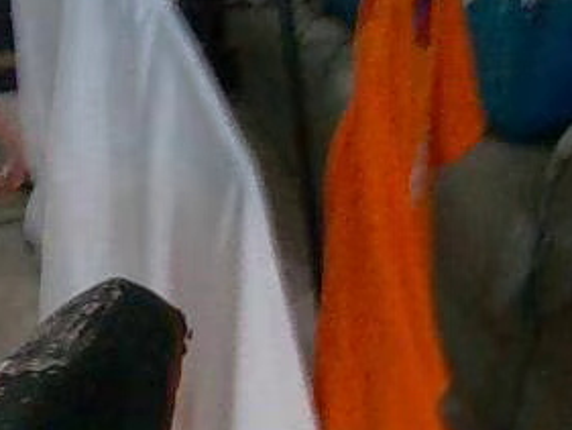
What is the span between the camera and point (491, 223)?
0.896 metres

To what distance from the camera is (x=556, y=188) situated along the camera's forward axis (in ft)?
2.727

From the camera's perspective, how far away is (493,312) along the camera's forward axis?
90.9 centimetres

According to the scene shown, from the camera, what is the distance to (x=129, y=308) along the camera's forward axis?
0.293ft

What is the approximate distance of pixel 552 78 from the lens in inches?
37.76

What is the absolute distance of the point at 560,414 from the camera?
2.903 ft
